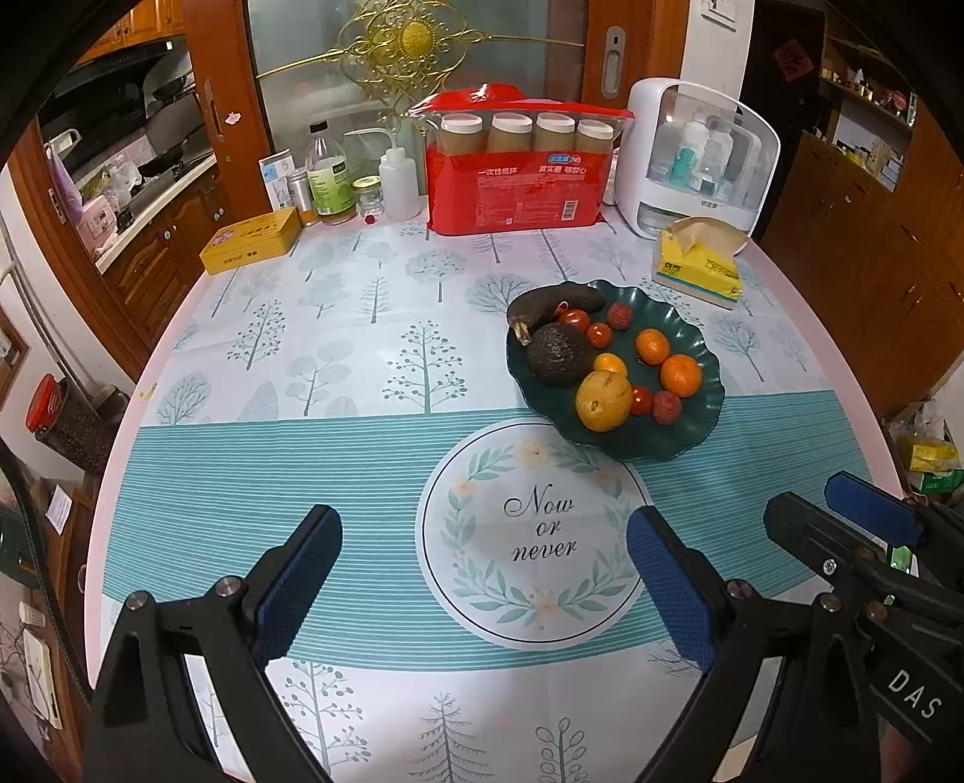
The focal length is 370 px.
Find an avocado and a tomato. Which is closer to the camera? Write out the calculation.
Avocado: pixel (560, 352), depth: about 32.4 cm
Tomato: pixel (597, 332), depth: about 37.3 cm
Comparison: 32.4 < 37.3
Answer: avocado
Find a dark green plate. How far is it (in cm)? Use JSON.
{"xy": [640, 436], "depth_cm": 32.3}
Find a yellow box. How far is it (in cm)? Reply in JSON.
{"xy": [269, 235], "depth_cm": 49.2}
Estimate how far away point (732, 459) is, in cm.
31.7
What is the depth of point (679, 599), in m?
0.07
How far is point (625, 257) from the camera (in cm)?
50.8
